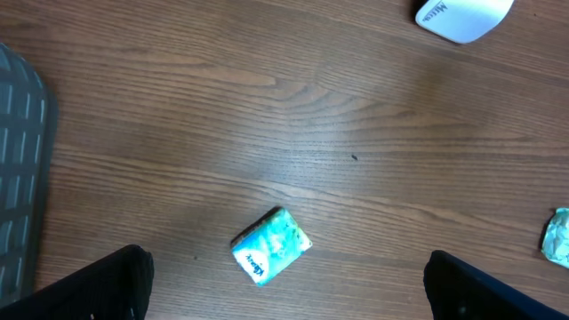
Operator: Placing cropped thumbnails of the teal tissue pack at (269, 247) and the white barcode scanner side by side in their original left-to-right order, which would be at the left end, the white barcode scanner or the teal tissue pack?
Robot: the teal tissue pack
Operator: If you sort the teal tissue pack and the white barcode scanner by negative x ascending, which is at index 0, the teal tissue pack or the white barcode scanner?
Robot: the white barcode scanner
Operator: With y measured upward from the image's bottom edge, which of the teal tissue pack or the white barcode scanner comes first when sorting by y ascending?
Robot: the teal tissue pack
